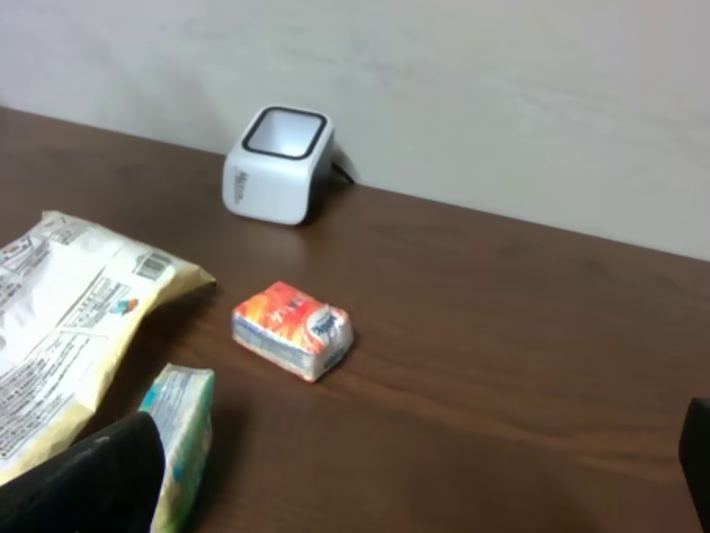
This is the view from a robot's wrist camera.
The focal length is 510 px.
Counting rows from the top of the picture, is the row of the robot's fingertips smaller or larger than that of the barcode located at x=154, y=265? The row number is larger for the robot's fingertips.
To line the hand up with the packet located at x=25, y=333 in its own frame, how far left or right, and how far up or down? Move the gripper 22.3cm left and 8.2cm down.
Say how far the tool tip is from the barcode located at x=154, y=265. About 30.8cm straight-line.
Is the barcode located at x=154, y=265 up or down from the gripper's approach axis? Move down.
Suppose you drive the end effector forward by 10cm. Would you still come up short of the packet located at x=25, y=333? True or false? True.
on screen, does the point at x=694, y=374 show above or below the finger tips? The point at x=694, y=374 appears above the finger tips in the picture.
